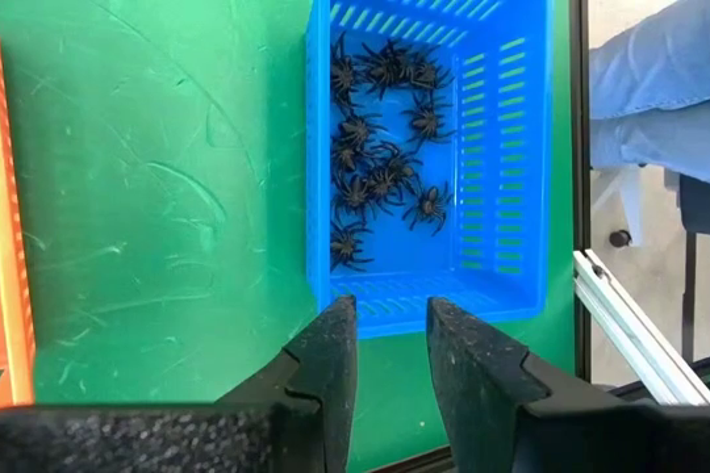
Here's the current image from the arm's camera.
**Question:** Left or right of the gripper: the blue tray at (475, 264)?
**Answer:** Right.

**Question:** How far ahead along the tool axis is the blue tray from the TCP?
**Answer:** Approx. 11.8cm.

**Question:** What depth does the camera see the small black spider at (427, 120) at?
**Answer:** Approx. 23.0cm.

